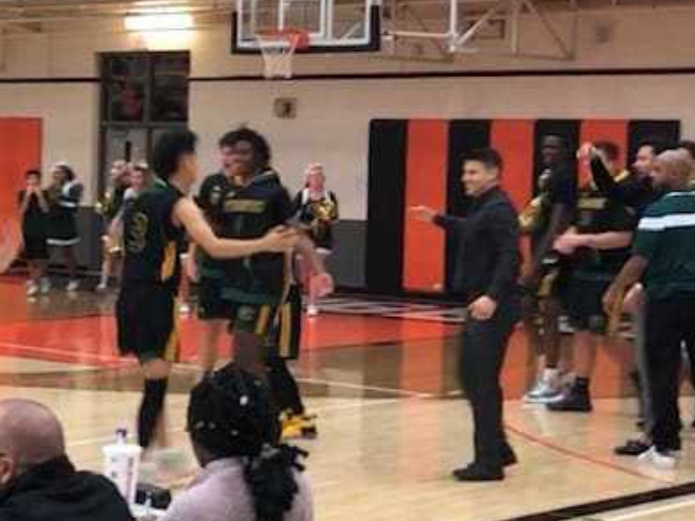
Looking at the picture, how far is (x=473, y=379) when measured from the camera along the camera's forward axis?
784 cm

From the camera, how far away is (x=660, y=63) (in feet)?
55.5

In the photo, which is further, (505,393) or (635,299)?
(505,393)

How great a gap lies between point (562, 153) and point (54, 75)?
45.4 feet

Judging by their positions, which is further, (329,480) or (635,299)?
(635,299)

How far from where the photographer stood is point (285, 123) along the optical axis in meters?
20.0

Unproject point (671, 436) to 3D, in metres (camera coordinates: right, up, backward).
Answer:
(1.79, -0.97, -8.39)

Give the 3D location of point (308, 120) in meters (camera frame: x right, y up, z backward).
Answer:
(-0.51, 1.84, -19.84)

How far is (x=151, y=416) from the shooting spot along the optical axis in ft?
24.6

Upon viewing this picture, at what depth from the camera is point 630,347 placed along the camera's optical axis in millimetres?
10796

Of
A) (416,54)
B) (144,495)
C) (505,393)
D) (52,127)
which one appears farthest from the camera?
(52,127)

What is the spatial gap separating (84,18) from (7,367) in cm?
1072

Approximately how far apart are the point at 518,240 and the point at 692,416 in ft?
10.3

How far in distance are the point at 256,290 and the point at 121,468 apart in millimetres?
4451

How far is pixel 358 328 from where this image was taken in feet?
51.5

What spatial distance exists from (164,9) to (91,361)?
9.08 meters

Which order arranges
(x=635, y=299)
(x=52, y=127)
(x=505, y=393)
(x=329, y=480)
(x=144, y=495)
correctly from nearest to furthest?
(x=144, y=495) < (x=329, y=480) < (x=635, y=299) < (x=505, y=393) < (x=52, y=127)

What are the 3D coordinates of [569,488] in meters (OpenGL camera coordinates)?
(1.15, -1.18, -7.85)

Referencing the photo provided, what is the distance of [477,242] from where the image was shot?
7.86 m

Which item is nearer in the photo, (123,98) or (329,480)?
(329,480)

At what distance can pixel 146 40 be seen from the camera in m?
21.2

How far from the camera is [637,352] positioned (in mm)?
9334

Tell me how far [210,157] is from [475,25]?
18.4 ft
